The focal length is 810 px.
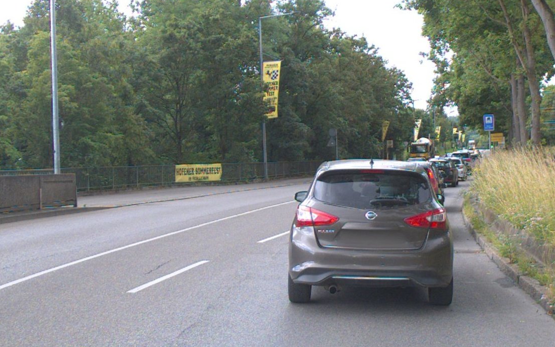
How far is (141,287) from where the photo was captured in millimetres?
9864

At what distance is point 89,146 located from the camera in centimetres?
3673

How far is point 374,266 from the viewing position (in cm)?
804

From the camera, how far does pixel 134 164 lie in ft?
158

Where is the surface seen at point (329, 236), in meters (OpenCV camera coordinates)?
(0.53, 0.60, 8.13)

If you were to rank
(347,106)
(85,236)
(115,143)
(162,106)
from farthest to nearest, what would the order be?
(347,106), (162,106), (115,143), (85,236)

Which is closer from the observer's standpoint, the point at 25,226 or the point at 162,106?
the point at 25,226

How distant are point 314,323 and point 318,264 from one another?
605 mm

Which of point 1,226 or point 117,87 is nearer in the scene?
point 1,226

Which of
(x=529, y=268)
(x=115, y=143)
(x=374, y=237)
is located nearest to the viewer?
(x=374, y=237)

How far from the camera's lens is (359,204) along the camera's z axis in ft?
27.0

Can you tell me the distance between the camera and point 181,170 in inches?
1752

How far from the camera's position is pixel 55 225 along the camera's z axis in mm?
18921

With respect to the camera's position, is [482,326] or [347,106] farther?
[347,106]

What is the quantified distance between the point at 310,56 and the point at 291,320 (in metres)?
65.7

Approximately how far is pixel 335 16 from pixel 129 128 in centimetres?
3218

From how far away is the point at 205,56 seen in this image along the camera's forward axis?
160ft

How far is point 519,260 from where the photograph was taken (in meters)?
11.0

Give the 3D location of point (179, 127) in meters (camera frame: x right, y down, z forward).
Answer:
(-6.00, -2.68, 50.30)

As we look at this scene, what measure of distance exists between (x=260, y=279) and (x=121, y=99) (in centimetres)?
3780

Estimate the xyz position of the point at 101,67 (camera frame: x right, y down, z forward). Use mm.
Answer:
(-8606, -4971, 40314)

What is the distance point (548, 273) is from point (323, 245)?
2.99 metres

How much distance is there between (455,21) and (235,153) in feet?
74.0
